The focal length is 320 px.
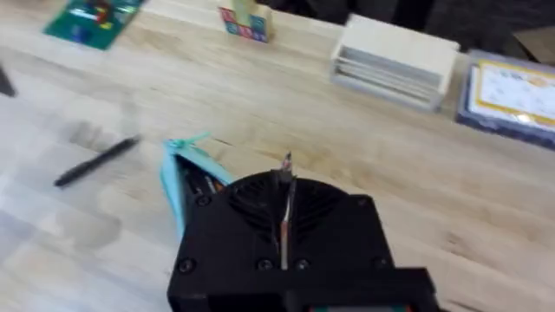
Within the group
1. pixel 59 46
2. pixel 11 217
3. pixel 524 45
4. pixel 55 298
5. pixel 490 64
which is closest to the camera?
pixel 55 298

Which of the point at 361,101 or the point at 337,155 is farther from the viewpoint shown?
the point at 361,101

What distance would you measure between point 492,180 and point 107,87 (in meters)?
0.67

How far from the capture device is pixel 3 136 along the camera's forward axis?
548mm

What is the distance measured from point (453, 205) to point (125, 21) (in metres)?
0.70

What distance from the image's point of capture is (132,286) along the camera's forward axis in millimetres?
426

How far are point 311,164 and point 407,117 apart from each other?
0.596 feet

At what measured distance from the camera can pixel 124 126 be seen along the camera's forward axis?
54.5cm

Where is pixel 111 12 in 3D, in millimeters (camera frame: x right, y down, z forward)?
(-364, -298, 678)

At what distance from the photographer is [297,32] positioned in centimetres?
62.9

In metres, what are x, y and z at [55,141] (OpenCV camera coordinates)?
(-0.383, -0.016, 0.538)

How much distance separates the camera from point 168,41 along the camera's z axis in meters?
0.63

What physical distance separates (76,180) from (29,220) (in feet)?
0.28

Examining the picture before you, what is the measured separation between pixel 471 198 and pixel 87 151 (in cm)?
60.6

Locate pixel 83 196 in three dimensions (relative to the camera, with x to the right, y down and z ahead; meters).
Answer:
(-0.306, 0.070, 0.490)

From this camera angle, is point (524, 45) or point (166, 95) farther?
point (524, 45)

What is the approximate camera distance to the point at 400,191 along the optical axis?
46.9 centimetres

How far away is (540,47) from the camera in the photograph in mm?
1595

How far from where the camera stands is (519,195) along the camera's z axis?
1.502 ft

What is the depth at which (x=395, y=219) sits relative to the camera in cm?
45.0

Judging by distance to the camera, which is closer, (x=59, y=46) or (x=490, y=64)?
(x=490, y=64)

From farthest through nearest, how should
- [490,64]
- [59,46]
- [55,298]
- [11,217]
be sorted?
[59,46], [490,64], [11,217], [55,298]

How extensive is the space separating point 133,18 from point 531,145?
77.2 centimetres
